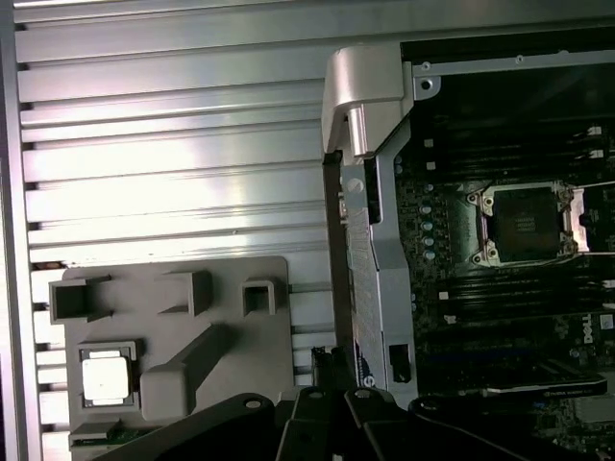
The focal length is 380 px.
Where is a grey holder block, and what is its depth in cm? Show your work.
Location: (71, 300)
Opposite edges: (78, 278), (82, 321)
Span in the image = sqrt((82 - 78)^2 + (321 - 278)^2) = 43 px
Real span: about 3.8 cm
Distance = focal length * real span / span in the image = 380 * 3.8 / 43 = 33.6 cm
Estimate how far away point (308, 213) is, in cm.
36.7
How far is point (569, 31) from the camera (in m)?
0.20
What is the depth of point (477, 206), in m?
0.34
